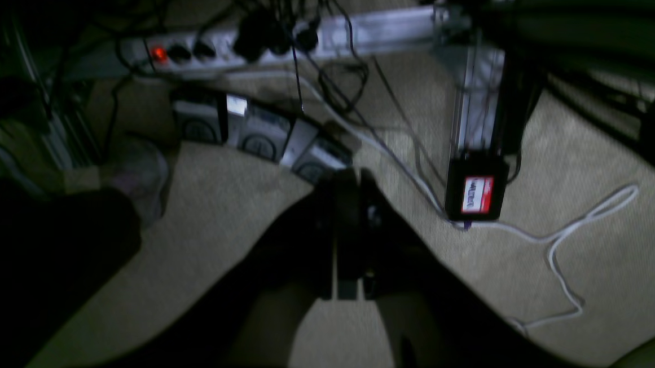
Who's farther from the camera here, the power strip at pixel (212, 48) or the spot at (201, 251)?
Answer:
The more distant is the spot at (201, 251).
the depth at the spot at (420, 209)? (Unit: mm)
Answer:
Roughly 695 mm.
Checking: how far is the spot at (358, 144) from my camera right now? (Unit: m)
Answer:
0.633 m.
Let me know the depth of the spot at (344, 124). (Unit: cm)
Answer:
The depth is 61.0 cm.
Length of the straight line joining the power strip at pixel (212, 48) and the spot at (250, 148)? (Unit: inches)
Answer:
It's about 7.7 in.
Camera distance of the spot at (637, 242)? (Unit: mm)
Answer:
About 673 mm from the camera.
